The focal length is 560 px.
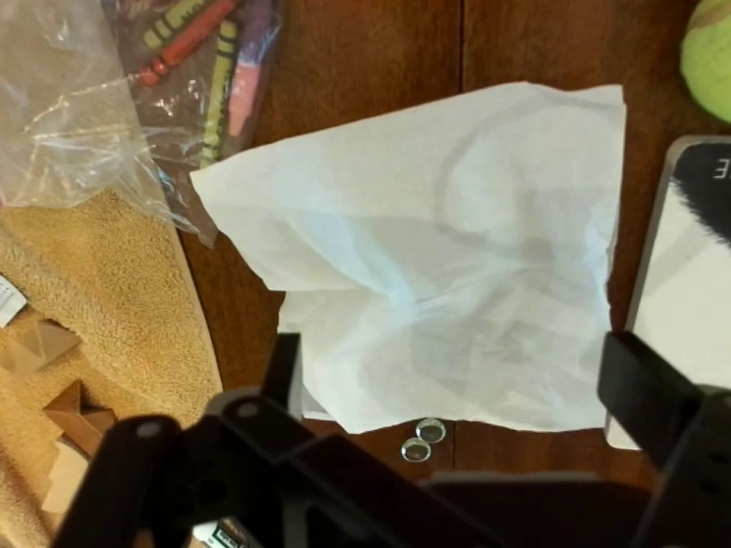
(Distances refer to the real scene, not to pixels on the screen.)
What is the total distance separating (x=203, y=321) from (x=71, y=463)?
5.82 inches

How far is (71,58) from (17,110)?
0.118ft

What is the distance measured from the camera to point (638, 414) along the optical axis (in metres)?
0.141

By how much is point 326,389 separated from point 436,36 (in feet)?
0.641

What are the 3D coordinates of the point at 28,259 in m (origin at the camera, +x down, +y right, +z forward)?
(-0.008, -0.190, 0.310)

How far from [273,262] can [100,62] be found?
0.125 metres

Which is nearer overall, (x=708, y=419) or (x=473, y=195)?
(x=708, y=419)

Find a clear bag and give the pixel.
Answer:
[55, 106]

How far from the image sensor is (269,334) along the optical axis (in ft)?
1.107

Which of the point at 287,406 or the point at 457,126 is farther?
the point at 457,126

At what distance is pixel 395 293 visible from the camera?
0.979 ft

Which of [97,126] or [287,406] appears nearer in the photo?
[287,406]

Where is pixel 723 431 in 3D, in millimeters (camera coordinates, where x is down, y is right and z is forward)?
(29, 67, 106)

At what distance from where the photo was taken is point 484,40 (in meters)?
0.253

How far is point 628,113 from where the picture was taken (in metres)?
0.262

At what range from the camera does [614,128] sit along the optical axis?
0.824 ft

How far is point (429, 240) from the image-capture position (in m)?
0.282

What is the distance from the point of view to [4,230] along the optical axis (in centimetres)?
30.8
